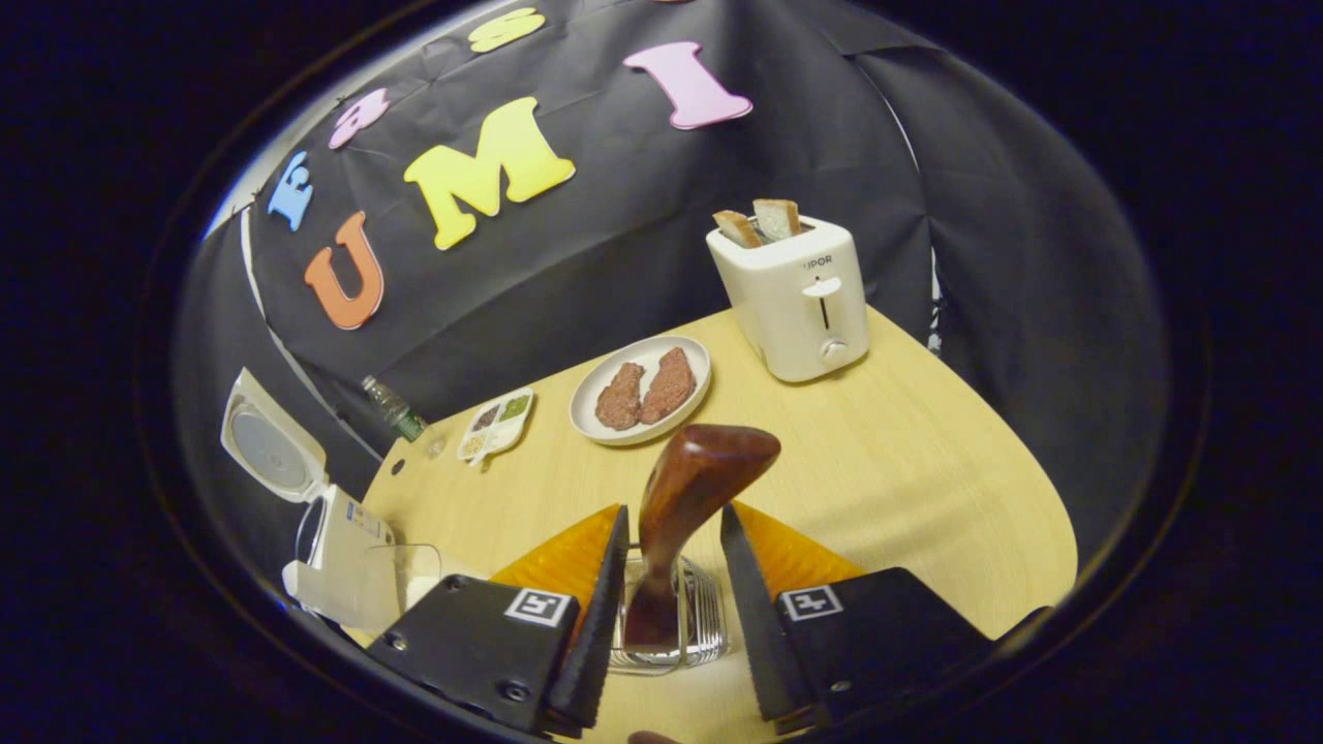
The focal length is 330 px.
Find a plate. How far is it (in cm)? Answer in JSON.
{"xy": [645, 352], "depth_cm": 52.2}
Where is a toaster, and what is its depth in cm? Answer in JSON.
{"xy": [792, 280], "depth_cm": 26.5}
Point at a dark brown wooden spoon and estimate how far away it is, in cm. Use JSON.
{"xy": [714, 461], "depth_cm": 8.5}
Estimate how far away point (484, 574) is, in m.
0.280
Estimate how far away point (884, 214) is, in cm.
53.7
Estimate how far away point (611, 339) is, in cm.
70.5
